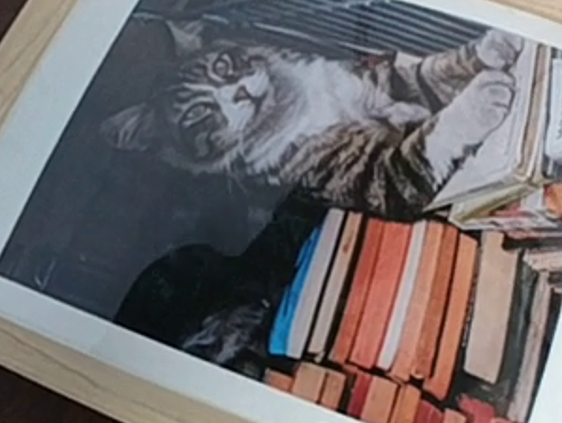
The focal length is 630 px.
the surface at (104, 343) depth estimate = 326 mm
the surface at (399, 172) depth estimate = 354 mm
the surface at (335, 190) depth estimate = 352 mm
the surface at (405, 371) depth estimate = 310 mm
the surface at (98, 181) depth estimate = 366 mm
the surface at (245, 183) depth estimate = 358 mm
